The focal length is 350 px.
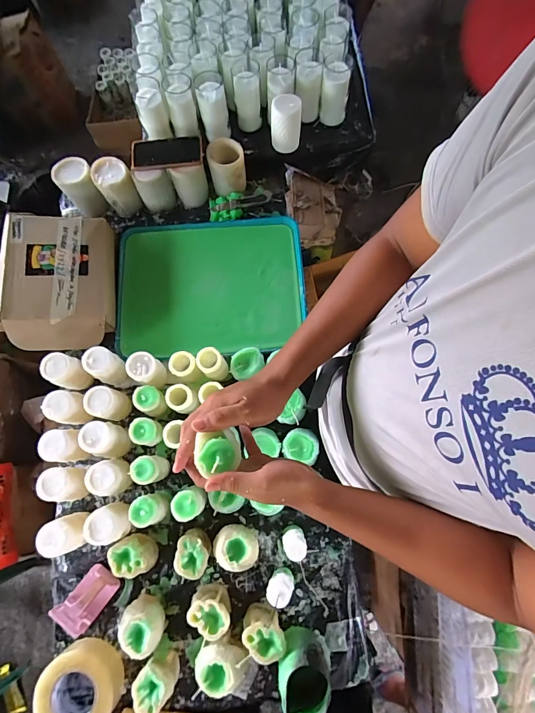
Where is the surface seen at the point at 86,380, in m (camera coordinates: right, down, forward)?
(-0.379, 0.050, 0.737)

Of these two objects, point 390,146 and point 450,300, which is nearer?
point 450,300

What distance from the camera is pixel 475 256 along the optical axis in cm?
27.6

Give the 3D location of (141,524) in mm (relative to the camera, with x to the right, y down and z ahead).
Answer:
(-224, 300, 628)

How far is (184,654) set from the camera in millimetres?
650

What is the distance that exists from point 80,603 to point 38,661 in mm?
962

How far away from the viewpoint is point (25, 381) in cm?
134.1

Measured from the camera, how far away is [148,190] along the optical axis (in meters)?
0.815

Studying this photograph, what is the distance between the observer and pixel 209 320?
2.707 ft

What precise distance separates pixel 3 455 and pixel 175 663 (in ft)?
3.147

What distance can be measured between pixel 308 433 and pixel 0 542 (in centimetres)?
101.5

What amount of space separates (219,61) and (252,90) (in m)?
0.099

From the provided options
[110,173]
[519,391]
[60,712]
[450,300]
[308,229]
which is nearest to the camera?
[519,391]

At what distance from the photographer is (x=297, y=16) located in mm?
882

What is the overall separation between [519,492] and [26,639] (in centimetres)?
167.2

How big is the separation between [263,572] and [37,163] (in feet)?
6.848

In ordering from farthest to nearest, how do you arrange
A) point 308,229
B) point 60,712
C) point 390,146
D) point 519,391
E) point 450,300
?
point 390,146
point 308,229
point 60,712
point 450,300
point 519,391

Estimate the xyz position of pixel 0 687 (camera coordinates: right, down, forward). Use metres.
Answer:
(-0.847, 1.048, 1.117)

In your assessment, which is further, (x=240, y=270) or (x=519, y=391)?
(x=240, y=270)

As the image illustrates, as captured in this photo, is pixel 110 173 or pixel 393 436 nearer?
pixel 393 436

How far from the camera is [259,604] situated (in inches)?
25.87

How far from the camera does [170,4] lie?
2.879 feet

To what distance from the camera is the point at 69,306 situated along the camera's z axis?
740 mm
